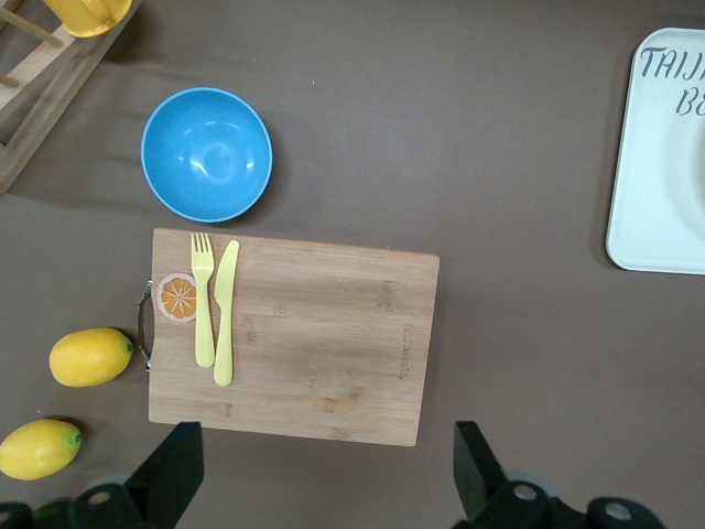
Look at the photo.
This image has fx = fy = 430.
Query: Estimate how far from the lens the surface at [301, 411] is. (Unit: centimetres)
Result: Looks like 51.5 centimetres.
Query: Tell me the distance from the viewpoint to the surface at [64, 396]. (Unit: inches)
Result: It's about 20.4 inches away.
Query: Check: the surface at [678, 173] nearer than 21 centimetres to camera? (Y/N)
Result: N.
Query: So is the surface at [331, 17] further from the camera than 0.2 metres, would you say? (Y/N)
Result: Y.
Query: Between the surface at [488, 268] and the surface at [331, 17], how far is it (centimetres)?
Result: Approximately 33.3 centimetres.
